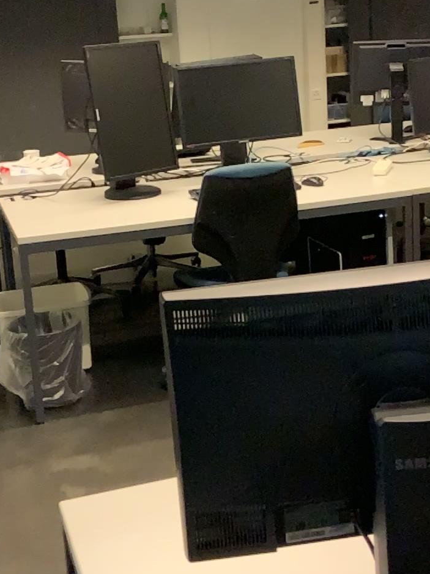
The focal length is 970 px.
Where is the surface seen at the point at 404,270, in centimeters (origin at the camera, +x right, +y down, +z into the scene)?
(23, -2, 120)

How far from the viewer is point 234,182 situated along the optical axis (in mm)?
3565

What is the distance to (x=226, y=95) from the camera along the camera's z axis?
4.31 meters

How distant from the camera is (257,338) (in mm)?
1160

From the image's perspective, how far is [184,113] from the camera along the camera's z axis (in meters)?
4.55

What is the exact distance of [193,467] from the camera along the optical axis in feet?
3.97

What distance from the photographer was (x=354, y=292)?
46.1 inches

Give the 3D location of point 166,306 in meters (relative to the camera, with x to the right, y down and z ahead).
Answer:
(-0.06, 0.02, 1.17)

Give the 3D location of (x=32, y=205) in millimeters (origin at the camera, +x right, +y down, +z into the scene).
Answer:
(-746, -335, 3985)

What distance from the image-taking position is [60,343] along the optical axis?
371cm

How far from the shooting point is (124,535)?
154 cm

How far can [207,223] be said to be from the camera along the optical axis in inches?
139
